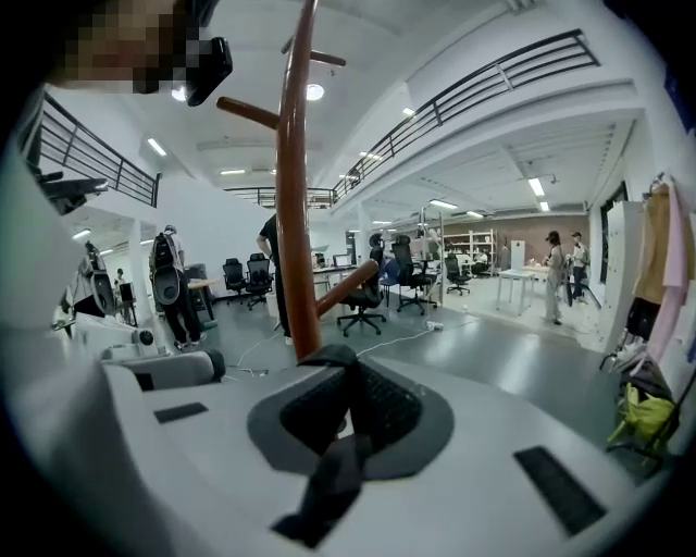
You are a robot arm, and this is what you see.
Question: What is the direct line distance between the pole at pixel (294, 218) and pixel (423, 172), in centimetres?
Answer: Roughly 352.8 centimetres.

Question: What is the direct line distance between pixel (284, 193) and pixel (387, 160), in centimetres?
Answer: Roughly 418.6 centimetres.

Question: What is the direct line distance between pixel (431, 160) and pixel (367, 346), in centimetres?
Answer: Roughly 304.0 centimetres.

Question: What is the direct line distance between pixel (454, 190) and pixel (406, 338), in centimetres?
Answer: Roughly 412.9 centimetres.

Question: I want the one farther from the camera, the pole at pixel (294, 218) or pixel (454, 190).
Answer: Pixel (454, 190).

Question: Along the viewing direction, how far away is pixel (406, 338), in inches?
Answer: Roughly 72.3 inches.

